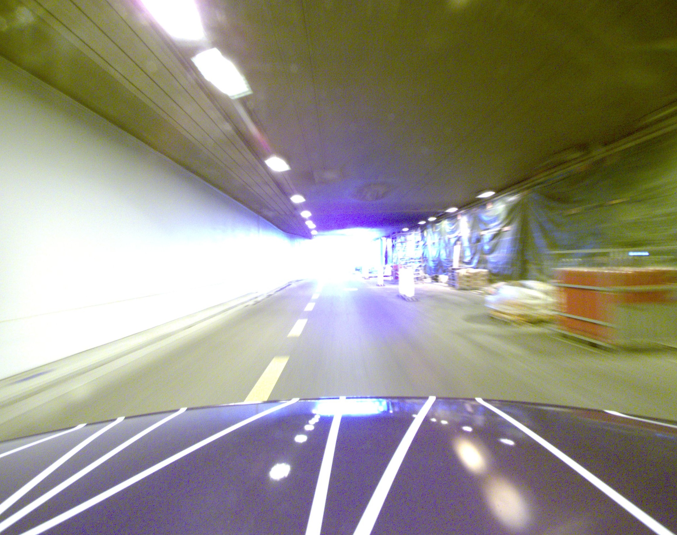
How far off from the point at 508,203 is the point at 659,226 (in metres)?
5.32

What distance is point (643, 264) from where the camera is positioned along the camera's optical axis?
20.2 feet

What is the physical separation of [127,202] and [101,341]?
282cm

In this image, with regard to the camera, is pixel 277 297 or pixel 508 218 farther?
pixel 277 297

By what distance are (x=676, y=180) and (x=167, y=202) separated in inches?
464

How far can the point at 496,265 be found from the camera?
467 inches

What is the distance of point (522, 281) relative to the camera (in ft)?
33.5

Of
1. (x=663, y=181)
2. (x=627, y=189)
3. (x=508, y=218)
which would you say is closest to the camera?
(x=663, y=181)

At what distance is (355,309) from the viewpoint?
9.25m

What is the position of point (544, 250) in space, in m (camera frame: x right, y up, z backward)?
(7.15, 0.60, -9.07)

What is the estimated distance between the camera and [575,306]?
14.5 ft

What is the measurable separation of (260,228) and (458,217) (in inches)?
461

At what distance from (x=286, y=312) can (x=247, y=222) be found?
621cm

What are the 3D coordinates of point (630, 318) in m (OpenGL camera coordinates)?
(4.34, -0.75, -3.89)

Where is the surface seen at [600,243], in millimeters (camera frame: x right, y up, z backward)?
(7213, 654, -7171)

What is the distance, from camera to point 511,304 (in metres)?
5.84

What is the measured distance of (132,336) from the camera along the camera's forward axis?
5792 mm

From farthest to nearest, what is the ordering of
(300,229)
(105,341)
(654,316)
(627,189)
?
(300,229), (627,189), (105,341), (654,316)

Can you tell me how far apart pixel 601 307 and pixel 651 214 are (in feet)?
13.9

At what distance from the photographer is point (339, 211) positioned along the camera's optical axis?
14.4 metres

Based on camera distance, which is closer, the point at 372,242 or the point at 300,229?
the point at 300,229

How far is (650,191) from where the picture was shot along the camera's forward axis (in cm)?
600

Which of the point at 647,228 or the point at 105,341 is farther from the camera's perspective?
the point at 647,228
